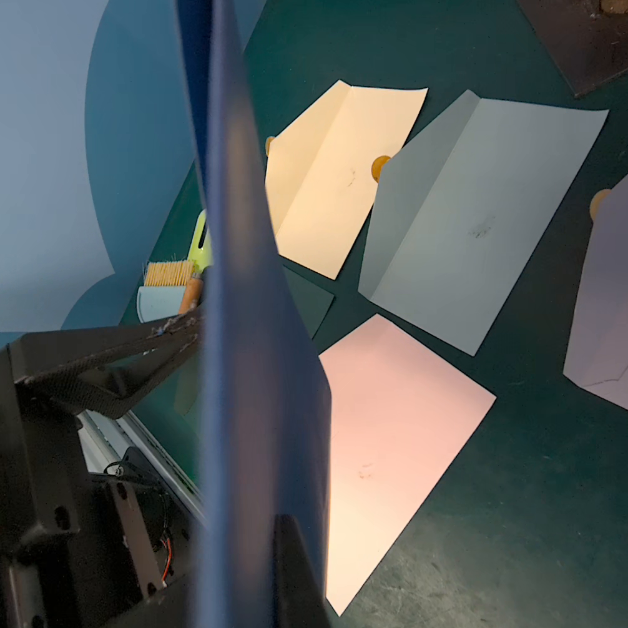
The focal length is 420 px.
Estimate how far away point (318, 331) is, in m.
0.464
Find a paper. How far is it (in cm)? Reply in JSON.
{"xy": [475, 184], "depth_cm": 40.3}
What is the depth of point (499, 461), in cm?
32.9
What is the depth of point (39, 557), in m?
0.137
